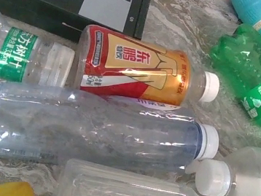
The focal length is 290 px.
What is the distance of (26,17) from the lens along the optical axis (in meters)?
0.269

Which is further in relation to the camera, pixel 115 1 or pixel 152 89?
pixel 115 1

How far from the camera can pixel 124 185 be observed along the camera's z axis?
7.42 inches

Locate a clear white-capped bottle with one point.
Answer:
[88, 129]

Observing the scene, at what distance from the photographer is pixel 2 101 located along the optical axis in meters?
0.190

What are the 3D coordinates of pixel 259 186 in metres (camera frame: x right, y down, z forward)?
(0.105, 0.072, 0.221)

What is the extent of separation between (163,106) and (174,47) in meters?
0.120

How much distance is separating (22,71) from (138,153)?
0.337ft

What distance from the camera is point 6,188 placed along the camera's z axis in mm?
90

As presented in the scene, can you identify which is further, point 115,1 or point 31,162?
point 115,1

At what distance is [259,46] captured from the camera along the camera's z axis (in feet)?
0.965

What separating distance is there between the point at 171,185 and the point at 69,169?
0.070 meters

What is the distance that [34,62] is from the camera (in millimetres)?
217

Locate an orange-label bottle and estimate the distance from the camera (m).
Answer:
[136,74], 0.228 m

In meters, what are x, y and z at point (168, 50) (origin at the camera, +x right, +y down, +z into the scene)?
(0.034, -0.042, 0.249)

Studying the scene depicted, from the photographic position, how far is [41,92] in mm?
205

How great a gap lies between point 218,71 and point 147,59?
13.5 centimetres

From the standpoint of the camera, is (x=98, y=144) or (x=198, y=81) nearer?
(x=98, y=144)

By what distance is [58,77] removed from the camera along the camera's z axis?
0.726 ft
